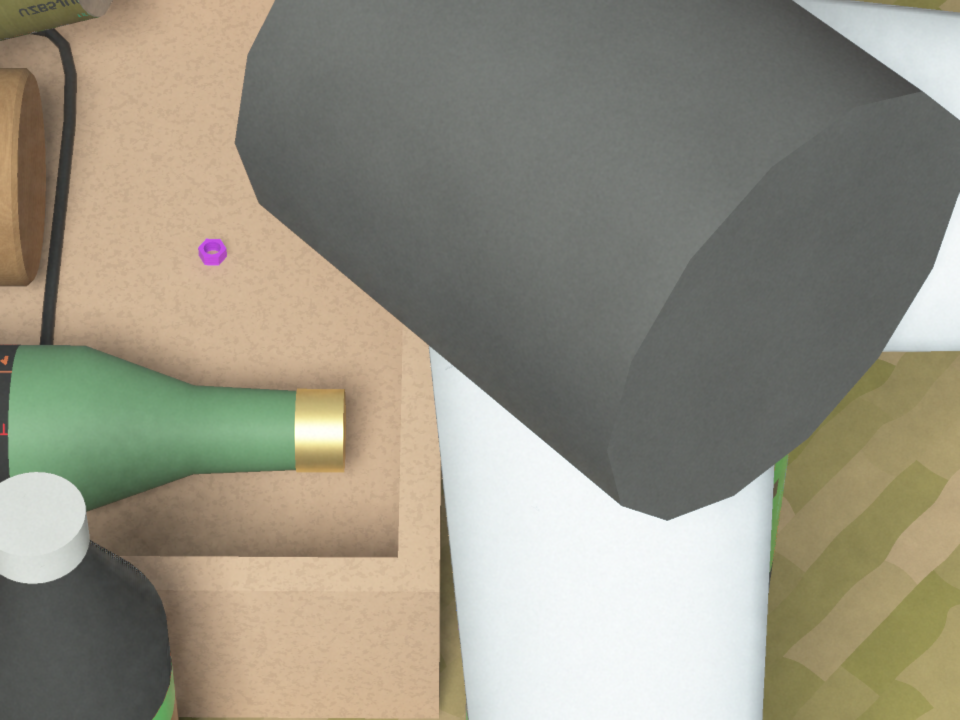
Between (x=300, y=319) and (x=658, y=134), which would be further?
(x=300, y=319)

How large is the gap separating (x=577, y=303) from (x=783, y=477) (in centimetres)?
52.5

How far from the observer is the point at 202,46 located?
1.260m

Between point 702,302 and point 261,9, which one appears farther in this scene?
point 261,9

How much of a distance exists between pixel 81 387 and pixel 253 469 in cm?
6.9

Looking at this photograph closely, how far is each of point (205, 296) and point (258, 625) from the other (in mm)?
201

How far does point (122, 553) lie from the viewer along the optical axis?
109.1 centimetres

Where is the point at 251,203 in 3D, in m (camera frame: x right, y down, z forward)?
(-0.091, -0.062, 1.203)

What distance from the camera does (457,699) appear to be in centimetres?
105.6

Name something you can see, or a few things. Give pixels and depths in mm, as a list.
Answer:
- nut (211, 247): 1185 mm

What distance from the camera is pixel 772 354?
51.9 cm

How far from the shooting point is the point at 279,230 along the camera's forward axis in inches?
47.00

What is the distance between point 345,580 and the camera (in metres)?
0.996

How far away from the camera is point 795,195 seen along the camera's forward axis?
0.489m

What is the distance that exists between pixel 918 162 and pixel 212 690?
1.861 ft

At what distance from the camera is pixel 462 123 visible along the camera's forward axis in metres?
0.500

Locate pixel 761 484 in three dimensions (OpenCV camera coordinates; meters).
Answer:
(0.055, 0.024, 0.594)

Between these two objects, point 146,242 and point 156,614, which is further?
point 146,242
